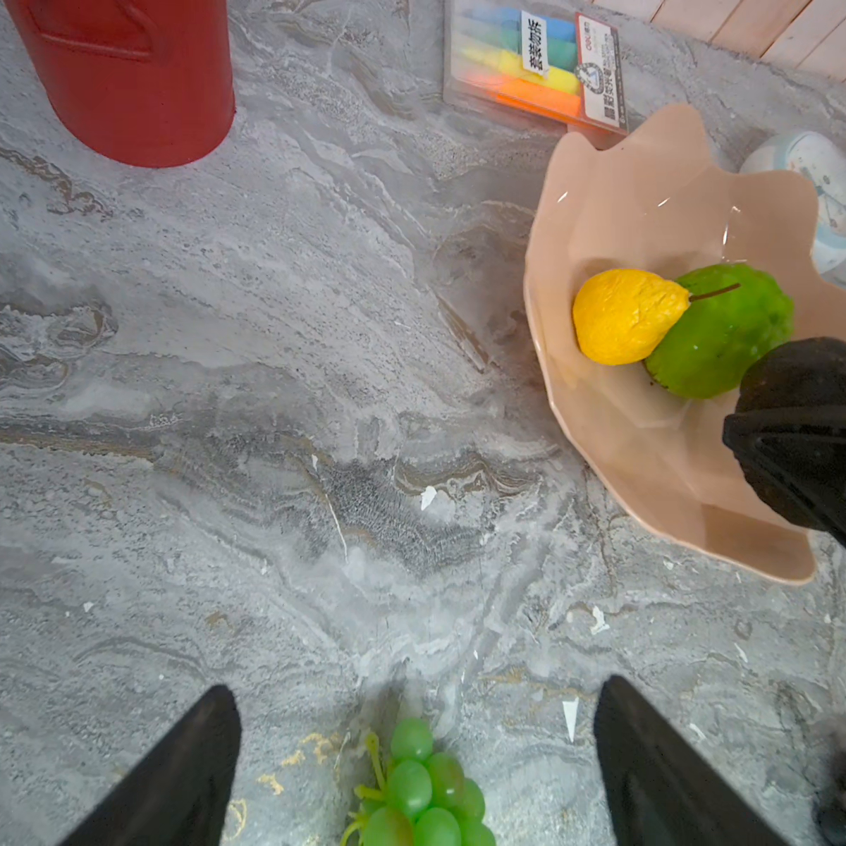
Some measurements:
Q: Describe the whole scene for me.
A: A grey marbled surface holds a pinkish bowl with a yellow pear, a green fruit and a dark rounded object that a black gripper is touching or partly covering. A red container stands at the top left, and a clear case of brightly coloured markers lies near the top. A bunch of green grapes sits at the bottom, between two blurry dark gripper fingers.
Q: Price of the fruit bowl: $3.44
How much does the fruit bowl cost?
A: The fruit bowl costs $3.44.
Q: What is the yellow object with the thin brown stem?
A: It is a pear, which looks like a toy or artificial one.
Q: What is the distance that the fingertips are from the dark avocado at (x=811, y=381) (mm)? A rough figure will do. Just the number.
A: 219
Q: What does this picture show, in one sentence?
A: It shows a marbled grey surface seen from above, with a bowl of fruit, a bunch of green grapes, a red container and a case of coloured markers.
